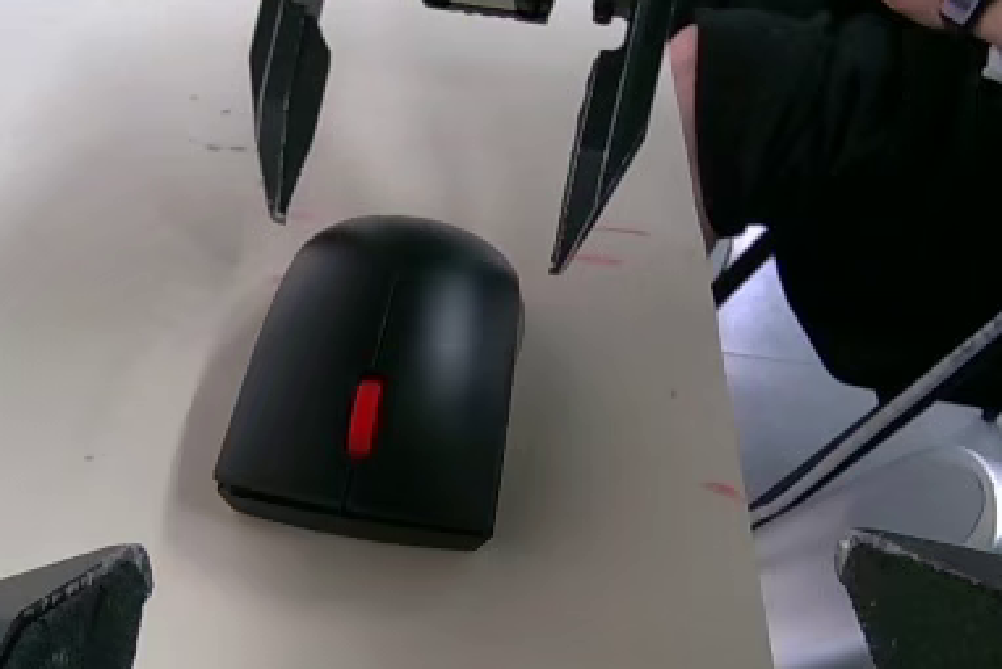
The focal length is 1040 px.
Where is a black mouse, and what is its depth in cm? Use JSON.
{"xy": [373, 410], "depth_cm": 21.7}
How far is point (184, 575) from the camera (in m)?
0.21
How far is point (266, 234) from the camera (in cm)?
30.1
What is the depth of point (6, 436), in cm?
23.3
